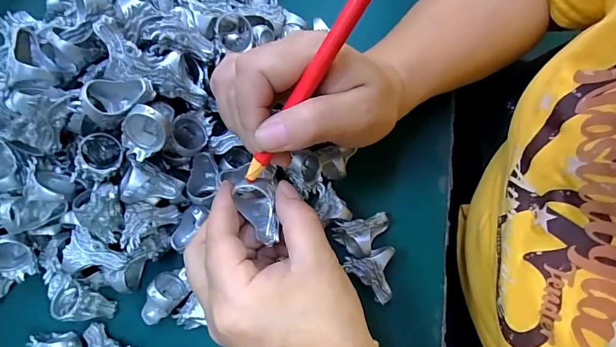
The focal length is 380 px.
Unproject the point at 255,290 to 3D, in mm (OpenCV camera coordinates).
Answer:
(-25, 55, 181)

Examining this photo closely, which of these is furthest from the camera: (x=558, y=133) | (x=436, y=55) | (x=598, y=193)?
(x=436, y=55)

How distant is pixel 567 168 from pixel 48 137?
0.290 meters

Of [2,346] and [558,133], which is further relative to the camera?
[2,346]

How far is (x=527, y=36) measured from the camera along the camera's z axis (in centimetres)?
27.0

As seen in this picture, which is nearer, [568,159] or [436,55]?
[568,159]

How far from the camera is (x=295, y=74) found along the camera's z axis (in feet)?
0.598

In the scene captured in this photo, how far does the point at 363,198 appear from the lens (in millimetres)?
289

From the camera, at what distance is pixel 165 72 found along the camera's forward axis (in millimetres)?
230

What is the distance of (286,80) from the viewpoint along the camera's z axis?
7.15 inches

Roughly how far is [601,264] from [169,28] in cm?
26.8

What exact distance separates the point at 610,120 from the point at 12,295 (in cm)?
39.1

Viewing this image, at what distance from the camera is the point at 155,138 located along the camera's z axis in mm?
237

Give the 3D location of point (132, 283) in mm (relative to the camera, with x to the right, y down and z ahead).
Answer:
(-125, 79, 279)

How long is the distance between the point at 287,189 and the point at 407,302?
0.126m

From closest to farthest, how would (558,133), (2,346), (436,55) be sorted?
(558,133) → (436,55) → (2,346)

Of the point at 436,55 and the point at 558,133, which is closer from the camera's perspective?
the point at 558,133

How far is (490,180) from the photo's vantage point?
0.915ft

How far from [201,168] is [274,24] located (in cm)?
12.7

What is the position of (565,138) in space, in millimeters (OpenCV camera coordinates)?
(141, -19, 201)

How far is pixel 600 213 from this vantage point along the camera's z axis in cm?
17.9

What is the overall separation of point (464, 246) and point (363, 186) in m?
0.117

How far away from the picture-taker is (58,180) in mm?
255
